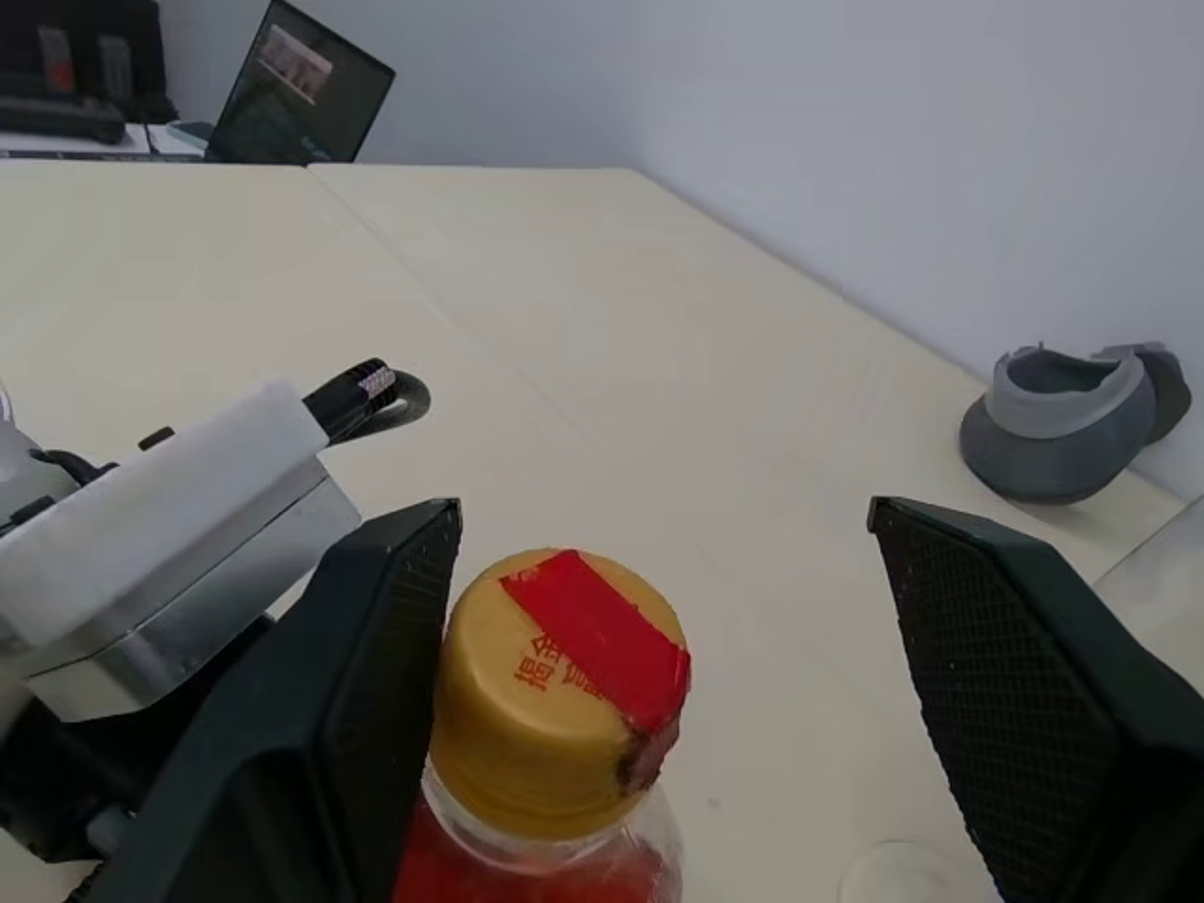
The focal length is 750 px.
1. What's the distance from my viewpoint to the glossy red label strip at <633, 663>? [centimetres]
8.7 cm.
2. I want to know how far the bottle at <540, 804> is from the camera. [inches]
3.3 in.
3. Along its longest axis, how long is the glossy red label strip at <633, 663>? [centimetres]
2.5 cm.
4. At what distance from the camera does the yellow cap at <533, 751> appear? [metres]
0.078 m.
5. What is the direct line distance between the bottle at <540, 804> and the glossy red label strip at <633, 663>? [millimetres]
19 mm.
